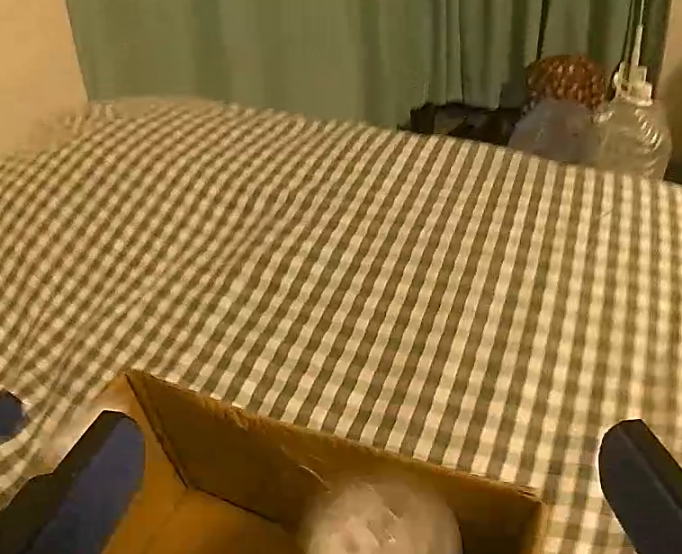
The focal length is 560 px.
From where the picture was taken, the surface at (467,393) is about 36.0 cm away.
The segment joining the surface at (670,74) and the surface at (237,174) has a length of 192.7 cm.
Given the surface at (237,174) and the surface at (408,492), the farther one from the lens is the surface at (237,174).
